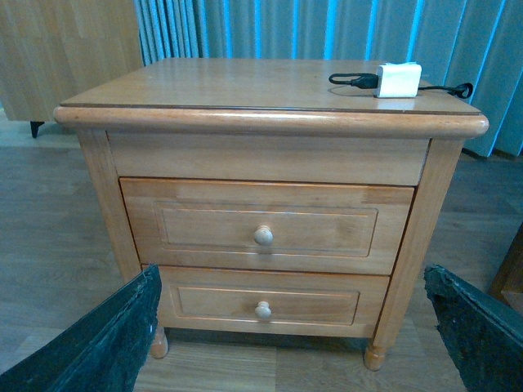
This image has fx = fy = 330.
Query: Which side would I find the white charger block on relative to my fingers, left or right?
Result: right
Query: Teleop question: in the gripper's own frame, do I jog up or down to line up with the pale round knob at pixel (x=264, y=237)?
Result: down
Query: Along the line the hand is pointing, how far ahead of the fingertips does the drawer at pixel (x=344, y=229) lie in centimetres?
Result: 28.0cm
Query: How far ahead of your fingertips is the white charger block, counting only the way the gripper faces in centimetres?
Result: 33.1cm
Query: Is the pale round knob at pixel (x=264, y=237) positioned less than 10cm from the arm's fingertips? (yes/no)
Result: no
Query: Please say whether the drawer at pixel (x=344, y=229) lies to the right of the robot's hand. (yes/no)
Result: yes
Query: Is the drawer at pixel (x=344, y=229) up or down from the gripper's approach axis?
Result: down
